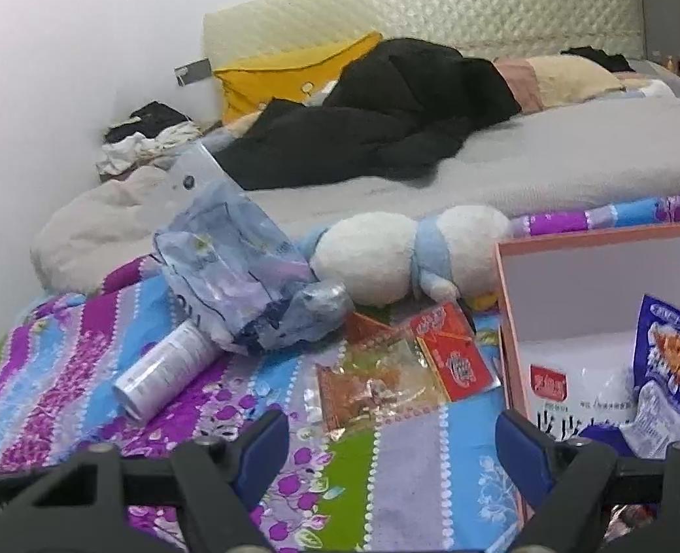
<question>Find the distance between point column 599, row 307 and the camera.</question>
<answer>The camera is 16.8 in from point column 599, row 307.</answer>
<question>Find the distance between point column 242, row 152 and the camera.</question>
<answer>The camera is 36.0 in from point column 242, row 152.</answer>
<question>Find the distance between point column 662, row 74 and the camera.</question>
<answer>The camera is 47.5 in from point column 662, row 74.</answer>
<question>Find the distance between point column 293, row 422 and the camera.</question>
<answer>The camera is 17.8 in from point column 293, row 422.</answer>
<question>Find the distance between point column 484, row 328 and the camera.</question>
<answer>The camera is 19.6 in from point column 484, row 328.</answer>
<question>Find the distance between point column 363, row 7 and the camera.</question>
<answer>The camera is 68.0 in from point column 363, row 7.</answer>
